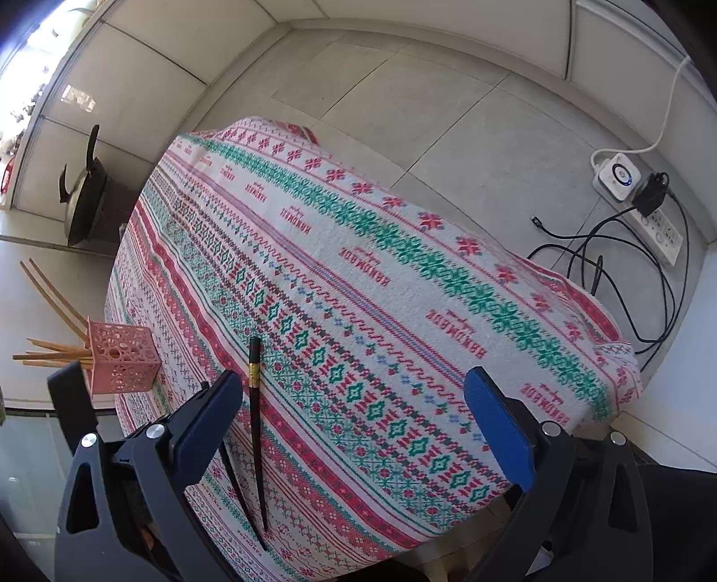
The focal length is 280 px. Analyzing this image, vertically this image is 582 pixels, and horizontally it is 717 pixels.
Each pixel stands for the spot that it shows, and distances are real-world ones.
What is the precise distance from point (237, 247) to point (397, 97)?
50.9 cm

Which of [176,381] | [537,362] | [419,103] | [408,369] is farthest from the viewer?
[419,103]

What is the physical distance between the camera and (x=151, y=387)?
0.300 metres

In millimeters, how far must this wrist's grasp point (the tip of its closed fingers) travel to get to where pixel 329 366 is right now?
57

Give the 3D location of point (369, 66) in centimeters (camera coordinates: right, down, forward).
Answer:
(4.0, -60.1, 53.7)

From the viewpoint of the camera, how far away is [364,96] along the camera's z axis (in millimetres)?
526

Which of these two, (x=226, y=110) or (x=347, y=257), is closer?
(x=347, y=257)

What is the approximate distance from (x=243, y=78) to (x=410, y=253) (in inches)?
47.47

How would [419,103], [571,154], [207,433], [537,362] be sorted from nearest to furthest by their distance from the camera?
[207,433]
[537,362]
[571,154]
[419,103]

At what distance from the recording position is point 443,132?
43.7 cm

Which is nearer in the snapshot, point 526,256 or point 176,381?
point 176,381

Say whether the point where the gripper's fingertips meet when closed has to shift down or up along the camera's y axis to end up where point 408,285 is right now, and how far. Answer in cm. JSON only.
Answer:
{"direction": "up", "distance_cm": 4.3}

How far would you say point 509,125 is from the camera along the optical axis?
0.380 meters

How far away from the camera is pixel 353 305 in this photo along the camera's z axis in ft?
0.587

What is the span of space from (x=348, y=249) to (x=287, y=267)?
5.4 cm

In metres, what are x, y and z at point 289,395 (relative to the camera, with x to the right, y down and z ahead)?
(-0.049, 0.075, 0.195)

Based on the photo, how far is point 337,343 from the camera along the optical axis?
0.181m

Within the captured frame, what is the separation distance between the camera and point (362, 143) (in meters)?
0.510

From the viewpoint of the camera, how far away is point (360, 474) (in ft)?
0.526

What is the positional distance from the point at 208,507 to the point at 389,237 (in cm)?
36.3

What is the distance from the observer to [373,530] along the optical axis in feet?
0.481

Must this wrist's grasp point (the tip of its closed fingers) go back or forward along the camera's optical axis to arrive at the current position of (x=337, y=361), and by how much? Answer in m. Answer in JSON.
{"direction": "forward", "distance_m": 0.050}

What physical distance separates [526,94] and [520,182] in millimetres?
234

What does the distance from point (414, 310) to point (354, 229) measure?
0.066 m

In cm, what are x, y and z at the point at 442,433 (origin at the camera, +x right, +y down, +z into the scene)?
(5.3, 8.2, 14.3)

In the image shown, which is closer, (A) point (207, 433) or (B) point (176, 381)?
(A) point (207, 433)

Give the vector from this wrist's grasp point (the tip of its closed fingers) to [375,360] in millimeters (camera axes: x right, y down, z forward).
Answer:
(12, 4, 38)
